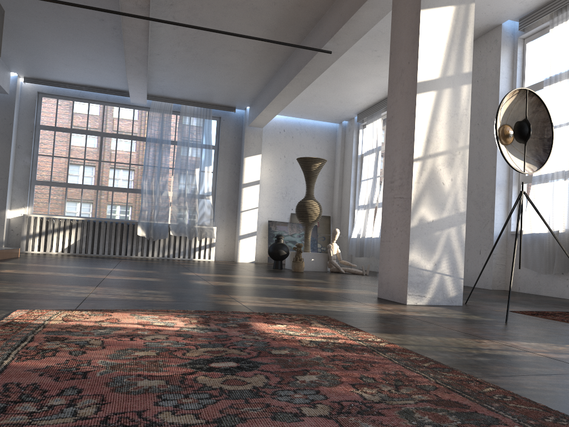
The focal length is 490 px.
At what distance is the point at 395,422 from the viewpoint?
4.20 feet

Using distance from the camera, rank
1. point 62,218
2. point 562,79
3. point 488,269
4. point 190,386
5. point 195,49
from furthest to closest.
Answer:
point 62,218, point 195,49, point 488,269, point 562,79, point 190,386

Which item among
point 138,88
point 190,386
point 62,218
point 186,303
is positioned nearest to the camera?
point 190,386

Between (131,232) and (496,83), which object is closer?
(496,83)

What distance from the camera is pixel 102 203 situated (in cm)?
1186

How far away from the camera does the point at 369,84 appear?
10357 mm

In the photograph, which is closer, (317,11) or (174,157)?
(317,11)

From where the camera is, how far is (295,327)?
2.70 metres

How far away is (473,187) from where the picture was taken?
25.4ft

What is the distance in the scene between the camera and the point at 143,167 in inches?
475

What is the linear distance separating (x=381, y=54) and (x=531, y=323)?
6.41 metres

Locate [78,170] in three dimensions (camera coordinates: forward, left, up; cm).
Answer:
(1171, 540, 127)

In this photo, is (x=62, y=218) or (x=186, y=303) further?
(x=62, y=218)

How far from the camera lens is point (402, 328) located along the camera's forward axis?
2.94 meters

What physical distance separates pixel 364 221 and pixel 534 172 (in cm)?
748

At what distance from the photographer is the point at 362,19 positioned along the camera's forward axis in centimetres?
641

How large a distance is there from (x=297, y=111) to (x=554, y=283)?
26.6ft

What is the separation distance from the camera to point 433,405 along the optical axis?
4.76 ft

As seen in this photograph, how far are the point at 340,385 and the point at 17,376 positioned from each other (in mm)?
996

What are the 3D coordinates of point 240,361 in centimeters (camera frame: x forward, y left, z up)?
(185, 24, -51)

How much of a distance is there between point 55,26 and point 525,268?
334 inches

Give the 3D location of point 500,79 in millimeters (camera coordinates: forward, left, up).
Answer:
(7340, -2914, 2162)

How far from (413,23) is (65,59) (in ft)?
26.2
